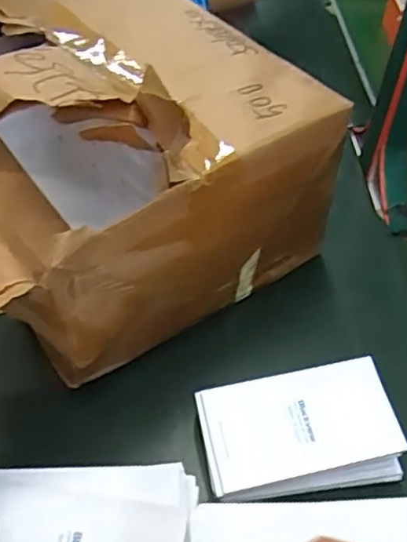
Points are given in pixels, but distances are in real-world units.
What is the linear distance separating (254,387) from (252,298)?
4.37 inches

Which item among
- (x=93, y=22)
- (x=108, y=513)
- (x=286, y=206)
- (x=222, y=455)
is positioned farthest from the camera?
(x=93, y=22)

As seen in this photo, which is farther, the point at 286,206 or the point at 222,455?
the point at 286,206

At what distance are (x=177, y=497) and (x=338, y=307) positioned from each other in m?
0.243

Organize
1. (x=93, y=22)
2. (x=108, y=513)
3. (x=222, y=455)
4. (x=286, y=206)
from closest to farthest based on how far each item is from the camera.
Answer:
1. (x=108, y=513)
2. (x=222, y=455)
3. (x=286, y=206)
4. (x=93, y=22)

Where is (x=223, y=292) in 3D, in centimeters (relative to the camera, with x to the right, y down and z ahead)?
(1.6, 1.6, 45.6)

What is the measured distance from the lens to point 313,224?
1.614 feet

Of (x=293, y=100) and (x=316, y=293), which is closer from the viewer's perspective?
(x=293, y=100)

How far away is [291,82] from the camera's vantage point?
42.7 cm

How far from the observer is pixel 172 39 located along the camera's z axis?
18.92 inches

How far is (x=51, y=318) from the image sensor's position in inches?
13.86

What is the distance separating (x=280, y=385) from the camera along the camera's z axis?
0.404 meters

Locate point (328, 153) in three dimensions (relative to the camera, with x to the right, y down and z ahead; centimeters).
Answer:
(9.2, -8.7, 43.3)

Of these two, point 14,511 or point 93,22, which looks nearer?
point 14,511

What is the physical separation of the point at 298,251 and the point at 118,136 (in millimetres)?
198

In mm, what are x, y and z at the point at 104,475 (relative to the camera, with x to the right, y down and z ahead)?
(-56, 117, 356)

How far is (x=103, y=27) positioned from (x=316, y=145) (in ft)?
0.686

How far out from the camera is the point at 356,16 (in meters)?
0.997

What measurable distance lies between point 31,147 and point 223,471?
41.5cm

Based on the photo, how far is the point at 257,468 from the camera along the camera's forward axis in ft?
1.256

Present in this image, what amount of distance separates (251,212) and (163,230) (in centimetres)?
7.8

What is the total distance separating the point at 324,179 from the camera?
0.451m

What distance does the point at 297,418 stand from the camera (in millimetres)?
393
